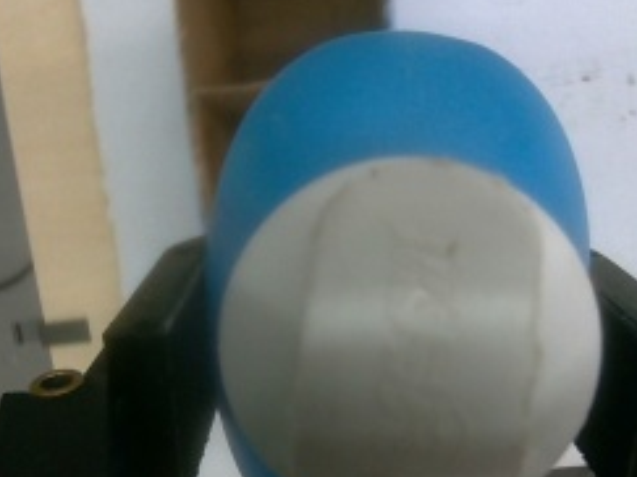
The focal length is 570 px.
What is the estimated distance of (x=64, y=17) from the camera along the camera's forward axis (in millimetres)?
449

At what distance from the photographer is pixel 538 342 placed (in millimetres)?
63

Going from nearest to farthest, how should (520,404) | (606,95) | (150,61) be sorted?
(520,404), (606,95), (150,61)

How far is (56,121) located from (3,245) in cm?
83.5

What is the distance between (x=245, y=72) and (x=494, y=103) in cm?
35.1

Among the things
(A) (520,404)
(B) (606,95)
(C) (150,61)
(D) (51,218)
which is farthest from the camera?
(D) (51,218)

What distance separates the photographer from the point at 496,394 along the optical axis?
6.3 centimetres

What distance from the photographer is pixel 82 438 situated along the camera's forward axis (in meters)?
0.06

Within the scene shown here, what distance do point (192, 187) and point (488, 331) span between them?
406 mm

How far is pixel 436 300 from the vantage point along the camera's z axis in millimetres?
63

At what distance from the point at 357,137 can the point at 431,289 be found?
0.02 meters

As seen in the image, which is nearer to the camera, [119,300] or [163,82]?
[163,82]

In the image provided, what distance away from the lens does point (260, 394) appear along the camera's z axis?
67mm

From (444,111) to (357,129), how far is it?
0.45 inches

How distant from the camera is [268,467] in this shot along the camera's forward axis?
0.230 ft

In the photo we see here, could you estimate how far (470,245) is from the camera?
65 mm

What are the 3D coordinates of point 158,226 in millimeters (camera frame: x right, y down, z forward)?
(-127, -9, 455)

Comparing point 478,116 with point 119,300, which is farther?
point 119,300

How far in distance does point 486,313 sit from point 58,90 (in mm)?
473

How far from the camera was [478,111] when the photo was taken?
75 millimetres

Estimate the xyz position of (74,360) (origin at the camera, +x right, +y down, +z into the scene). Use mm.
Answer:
(-209, 105, 484)

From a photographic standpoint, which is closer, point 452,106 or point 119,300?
point 452,106

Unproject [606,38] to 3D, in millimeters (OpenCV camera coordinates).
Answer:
(205, -142, 406)
